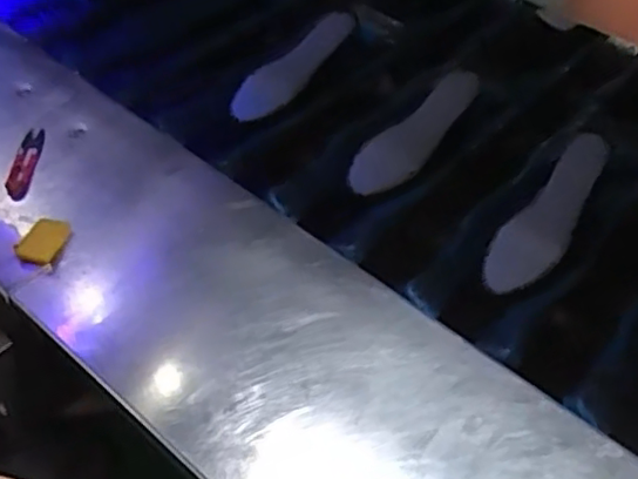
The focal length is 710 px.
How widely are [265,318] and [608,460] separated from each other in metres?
0.309

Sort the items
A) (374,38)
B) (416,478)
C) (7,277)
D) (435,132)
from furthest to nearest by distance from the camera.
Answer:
(374,38), (435,132), (7,277), (416,478)

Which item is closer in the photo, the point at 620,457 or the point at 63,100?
the point at 620,457

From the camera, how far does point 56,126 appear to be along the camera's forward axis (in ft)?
2.689

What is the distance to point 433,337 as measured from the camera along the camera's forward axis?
632 millimetres

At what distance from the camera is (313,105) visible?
3.002 ft

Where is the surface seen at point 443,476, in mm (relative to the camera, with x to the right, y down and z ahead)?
(97, 184, 549)

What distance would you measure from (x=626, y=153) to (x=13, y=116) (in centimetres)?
72.8

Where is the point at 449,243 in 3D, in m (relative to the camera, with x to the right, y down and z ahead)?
(0.139, 0.004, 0.747)

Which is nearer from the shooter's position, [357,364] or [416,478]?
[416,478]

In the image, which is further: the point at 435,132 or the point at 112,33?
the point at 112,33

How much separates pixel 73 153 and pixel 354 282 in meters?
0.358

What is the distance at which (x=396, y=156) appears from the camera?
816mm

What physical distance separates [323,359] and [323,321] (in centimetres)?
4.0

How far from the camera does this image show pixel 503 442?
0.566 metres

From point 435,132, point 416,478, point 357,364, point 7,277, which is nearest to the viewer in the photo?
point 416,478

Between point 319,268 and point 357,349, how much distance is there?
0.318 ft

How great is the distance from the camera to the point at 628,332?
68.8cm

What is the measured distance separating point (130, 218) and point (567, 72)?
62.5cm

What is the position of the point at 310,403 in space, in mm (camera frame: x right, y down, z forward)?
(-7, 136, 589)

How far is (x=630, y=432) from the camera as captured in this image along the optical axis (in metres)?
0.623

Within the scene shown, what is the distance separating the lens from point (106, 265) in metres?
0.693

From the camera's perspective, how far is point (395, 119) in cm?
84.3
